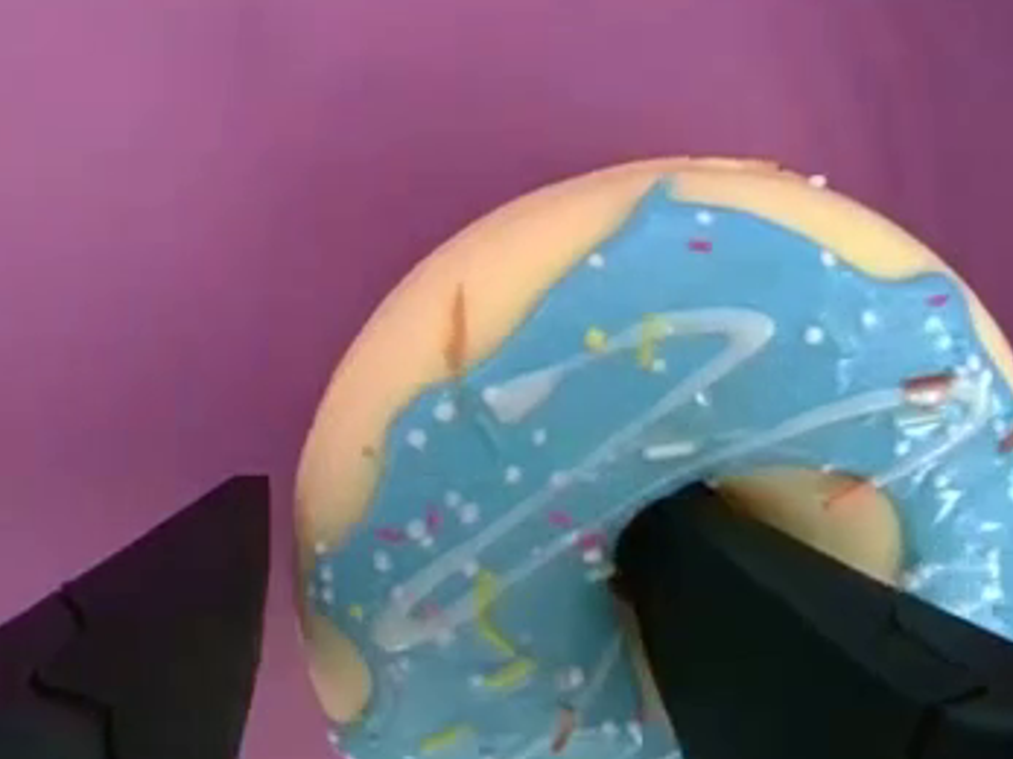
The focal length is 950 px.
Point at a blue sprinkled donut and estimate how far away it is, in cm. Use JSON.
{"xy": [716, 357], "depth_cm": 8.2}
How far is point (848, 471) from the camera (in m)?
0.085
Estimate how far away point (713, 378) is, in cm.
8.3
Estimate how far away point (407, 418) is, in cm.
8.6
